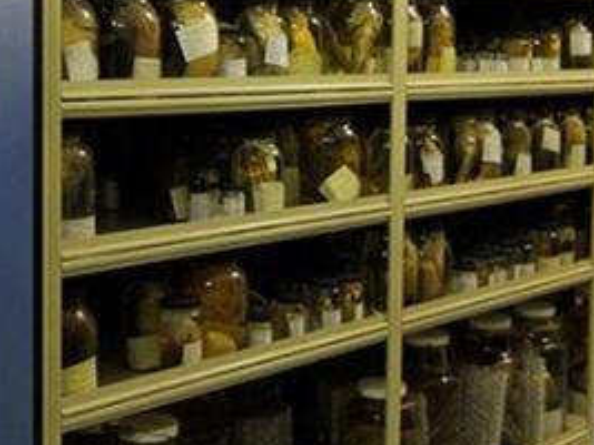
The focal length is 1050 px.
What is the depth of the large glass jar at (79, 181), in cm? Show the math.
Edges: (79, 135), (79, 239)
Actual span: about 17.7 cm
Span in the image = 239 - 135 = 104 px
Depth = focal length * actual span / span in the image = 1050 * 17.7 / 104 = 178.7 cm
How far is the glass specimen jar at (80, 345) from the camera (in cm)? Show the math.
Edges: (80, 295), (80, 394)
Actual span: about 17.0 cm
Span in the image = 394 - 295 = 99 px
Depth = focal length * actual span / span in the image = 1050 * 17.0 / 99 = 180.3 cm
